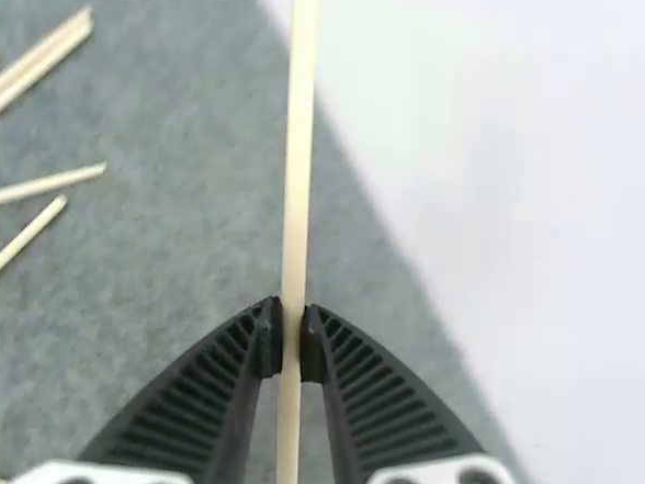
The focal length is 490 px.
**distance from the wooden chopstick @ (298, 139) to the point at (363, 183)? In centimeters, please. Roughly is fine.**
30 cm

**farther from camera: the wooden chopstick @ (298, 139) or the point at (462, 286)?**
the point at (462, 286)

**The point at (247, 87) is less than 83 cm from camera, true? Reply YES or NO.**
YES

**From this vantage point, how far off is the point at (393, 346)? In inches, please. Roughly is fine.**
17 in

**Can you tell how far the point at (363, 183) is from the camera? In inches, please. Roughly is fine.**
17 in

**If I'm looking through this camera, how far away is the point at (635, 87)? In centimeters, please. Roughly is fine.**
26 cm

